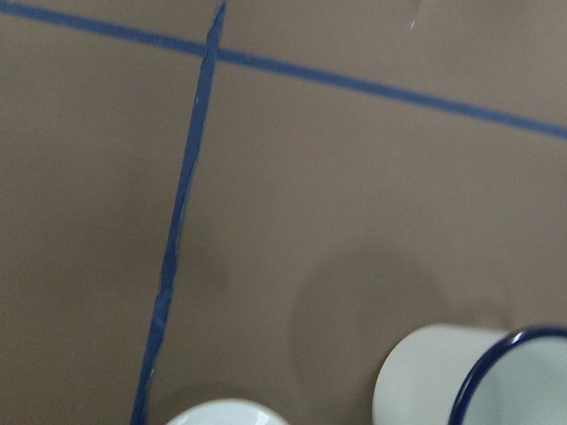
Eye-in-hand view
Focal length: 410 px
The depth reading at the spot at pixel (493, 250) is 34.0 centimetres.
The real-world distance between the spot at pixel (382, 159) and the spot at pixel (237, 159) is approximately 11.7 centimetres.
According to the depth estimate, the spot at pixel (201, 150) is 30.0 centimetres from the camera.
